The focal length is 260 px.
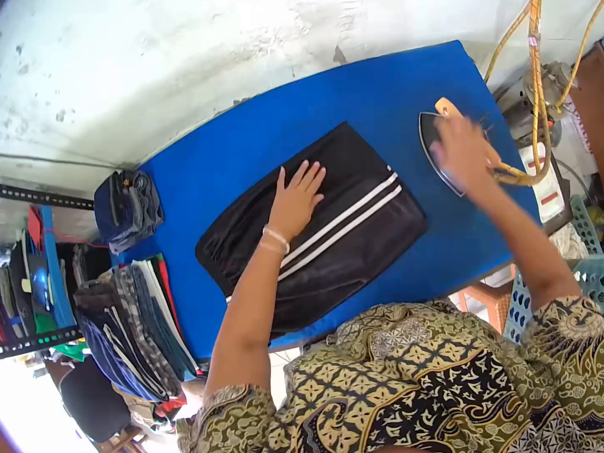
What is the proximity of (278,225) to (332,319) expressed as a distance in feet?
0.815

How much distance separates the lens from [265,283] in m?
0.369

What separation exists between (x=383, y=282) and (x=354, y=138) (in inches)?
12.46

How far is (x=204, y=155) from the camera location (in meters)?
0.592

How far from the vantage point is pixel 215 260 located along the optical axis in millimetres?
550

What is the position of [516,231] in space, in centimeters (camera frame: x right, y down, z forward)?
(30.3, 1.3, 27.0)

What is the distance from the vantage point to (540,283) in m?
0.235

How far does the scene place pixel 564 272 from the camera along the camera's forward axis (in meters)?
0.196

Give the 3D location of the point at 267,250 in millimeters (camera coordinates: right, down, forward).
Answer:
(-55, 37, 402)

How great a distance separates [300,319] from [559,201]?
772 mm

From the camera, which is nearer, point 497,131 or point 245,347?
point 245,347

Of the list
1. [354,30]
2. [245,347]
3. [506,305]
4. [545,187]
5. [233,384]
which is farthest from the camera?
[506,305]

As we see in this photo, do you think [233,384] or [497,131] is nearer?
[233,384]

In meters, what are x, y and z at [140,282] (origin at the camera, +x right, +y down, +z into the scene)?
(-0.416, 0.145, 0.546)

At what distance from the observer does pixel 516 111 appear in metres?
0.777

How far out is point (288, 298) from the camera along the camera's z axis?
0.523m

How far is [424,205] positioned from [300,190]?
26.2 cm

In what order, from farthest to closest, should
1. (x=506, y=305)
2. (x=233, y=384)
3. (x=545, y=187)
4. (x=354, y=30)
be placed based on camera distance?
(x=506, y=305) → (x=545, y=187) → (x=354, y=30) → (x=233, y=384)

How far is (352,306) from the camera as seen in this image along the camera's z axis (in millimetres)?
525

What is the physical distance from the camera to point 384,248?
1.648ft

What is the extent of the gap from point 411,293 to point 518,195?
33.1 centimetres

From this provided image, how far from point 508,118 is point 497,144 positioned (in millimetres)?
705

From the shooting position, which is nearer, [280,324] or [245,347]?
[245,347]
